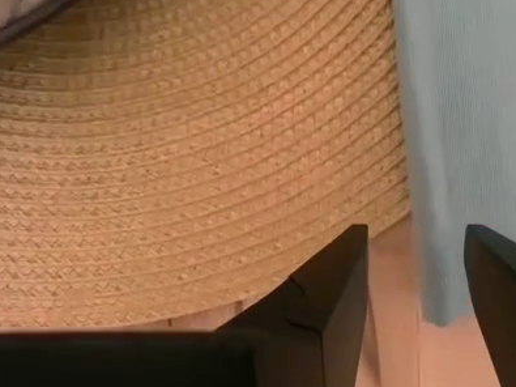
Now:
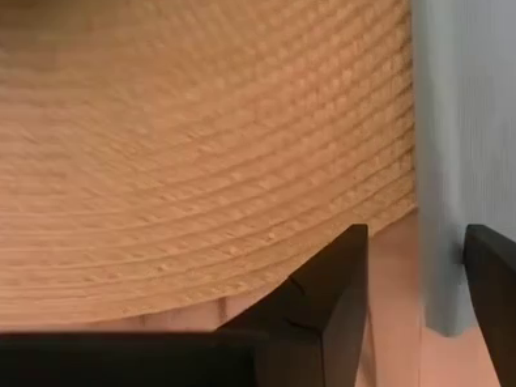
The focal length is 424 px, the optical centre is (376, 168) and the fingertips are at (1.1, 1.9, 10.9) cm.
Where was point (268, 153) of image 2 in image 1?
[273, 172]
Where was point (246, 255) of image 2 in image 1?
[256, 263]
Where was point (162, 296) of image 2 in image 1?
[183, 301]
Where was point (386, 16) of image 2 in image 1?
[371, 48]
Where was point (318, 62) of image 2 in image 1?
[313, 91]
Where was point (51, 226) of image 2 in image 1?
[86, 243]
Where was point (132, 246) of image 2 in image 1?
[156, 258]
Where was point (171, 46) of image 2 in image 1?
[186, 83]
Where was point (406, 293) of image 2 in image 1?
[404, 290]
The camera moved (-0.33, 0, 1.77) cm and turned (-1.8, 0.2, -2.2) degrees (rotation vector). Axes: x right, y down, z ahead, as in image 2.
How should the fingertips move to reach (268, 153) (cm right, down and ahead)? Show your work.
In image 1: (273, 172)
Lens distortion: small
Without the rotation = (273, 172) rotated by (1.8, -0.2, 2.2) degrees = (272, 155)
Disparity in x = 272 − 268 = 4 px, too small to triangulate
Depth ≈ 12.5 cm
Right of the camera = (x − centre x) × depth / focal length = (268 − 376) × 12.5 / 424 = -3.2 cm
Down from the camera = (y − centre y) × depth / focal length = (153 − 168) × 12.5 / 424 = -0.4 cm
Offset = (right, down, depth) − fingertips = (-3.2, -0.4, 12.5) − (1.1, 1.9, 10.9) = (-4.3, -2.3, 1.6) cm
Between the fingers? no
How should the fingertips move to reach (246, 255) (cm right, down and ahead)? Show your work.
In image 1: (256, 263)
Lens distortion: small
Without the rotation = (256, 263) rotated by (1.8, -0.2, 2.2) degrees = (252, 245)
Disparity in y = 245 − 255 = -10 px
Pixels from centre = 245 − 168 = 77 px
Depth = (focal length × move down − pixels from centre × move ahead) / disparity = (424 × 0 − 77 × 1.77) / (-10) = (0 − 136.29) / (-10) = -136.29 / (-10) = 13.6 cm
Right of the camera = (x − centre x) × depth / focal length = (246 − 376) × 13.6 / 424 = -4.2 cm
Down from the camera = (y − centre y) × depth / focal length = (255 − 168) × 13.6 / 424 = 2.8 cm
Offset = (right, down, depth) − fingertips = (-4.2, 2.8, 13.6) − (1.1, 1.9, 10.9) = (-5.3, 0.9, 2.7) cm
Between the fingers? no
